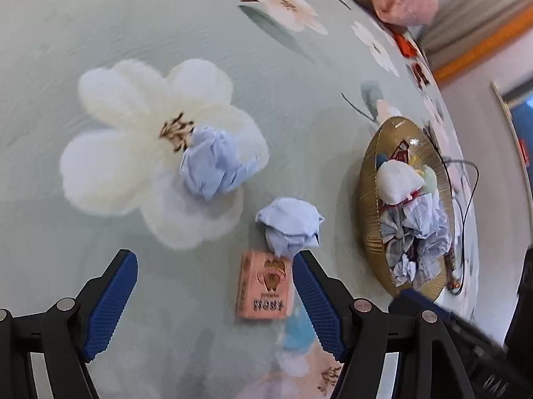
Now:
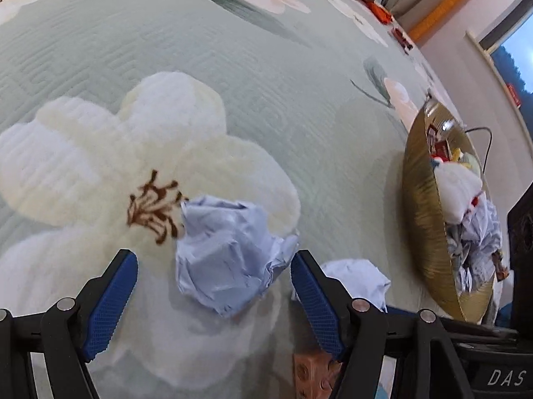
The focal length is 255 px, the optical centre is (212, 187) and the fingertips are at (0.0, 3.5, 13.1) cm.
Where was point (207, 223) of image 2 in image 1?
[204, 136]
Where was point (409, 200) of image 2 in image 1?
[362, 184]
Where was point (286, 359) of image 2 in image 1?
[237, 255]
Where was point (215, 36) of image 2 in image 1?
[240, 41]
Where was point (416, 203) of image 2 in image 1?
[365, 187]
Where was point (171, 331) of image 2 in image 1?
[166, 203]
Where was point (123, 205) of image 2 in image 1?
[159, 126]
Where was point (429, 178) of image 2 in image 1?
[374, 166]
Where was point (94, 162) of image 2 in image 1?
[147, 100]
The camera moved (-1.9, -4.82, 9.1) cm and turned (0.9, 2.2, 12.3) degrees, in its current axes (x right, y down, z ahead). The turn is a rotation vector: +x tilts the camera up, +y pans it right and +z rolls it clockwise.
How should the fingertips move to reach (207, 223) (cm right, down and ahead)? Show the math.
Match in image 1: (204, 136)
Lens distortion: small
Without the rotation = (204, 136) rotated by (-0.9, -2.2, -12.3) degrees = (184, 144)
Disparity in y = 144 − 223 = -79 px
Pixels from centre = 144 − 187 = -43 px
Depth = (focal length × move down − pixels from centre × move ahead) / disparity = (255 × (-4.82) − (-43) × 9.1) / (-79) = (-1229.1 − (-391.3)) / (-79) = -837.8 / (-79) = 10.6 cm
Right of the camera = (x − centre x) × depth / focal length = (207 − 212) × 10.6 / 255 = -0.2 cm
Down from the camera = (y − centre y) × depth / focal length = (223 − 187) × 10.6 / 255 = 1.5 cm
Offset = (right, down, depth) − fingertips = (-0.2, 1.5, 10.6) − (0.0, 3.5, 13.1) = (-0.2, -2.0, -2.5) cm
Between the fingers? no
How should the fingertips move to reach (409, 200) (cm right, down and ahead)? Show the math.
Match in image 1: (362, 184)
Lens distortion: too large to triangulate
Depth ≈ 18.3 cm
Right of the camera ≈ 18.2 cm
Down from the camera ≈ 1.2 cm
Offset = (right, down, depth) − fingertips = (18.2, 1.2, 18.3) − (0.0, 3.5, 13.1) = (18.2, -2.3, 5.2) cm
Between the fingers? no
